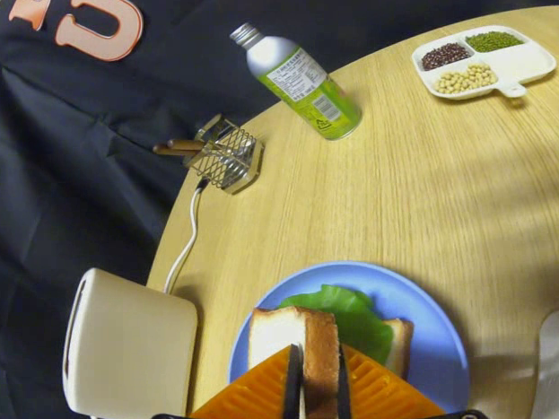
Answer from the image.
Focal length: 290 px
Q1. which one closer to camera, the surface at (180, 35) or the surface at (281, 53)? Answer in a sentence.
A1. Comparing the surface at (180, 35) with the surface at (281, 53), the nearer to the camera is the surface at (281, 53).

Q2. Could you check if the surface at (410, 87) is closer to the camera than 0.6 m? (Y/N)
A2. Y

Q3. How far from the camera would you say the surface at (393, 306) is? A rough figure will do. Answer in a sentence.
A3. In this image, the depth of the surface at (393, 306) is roughly 0.18 m.

